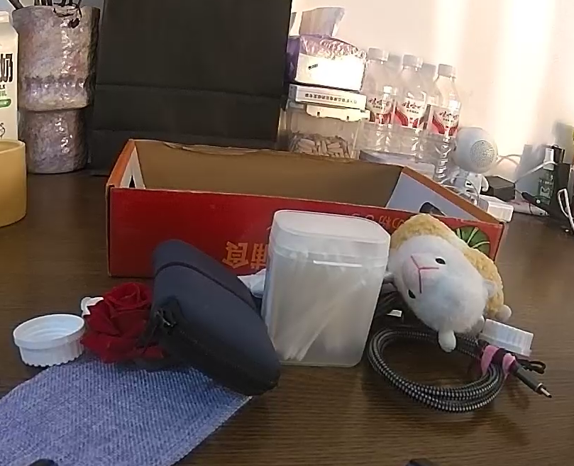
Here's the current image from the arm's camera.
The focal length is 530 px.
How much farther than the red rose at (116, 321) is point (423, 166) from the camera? Approximately 525 mm.
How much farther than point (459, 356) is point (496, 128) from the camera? Approximately 597 mm.
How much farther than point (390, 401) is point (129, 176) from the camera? Approximately 200 mm.
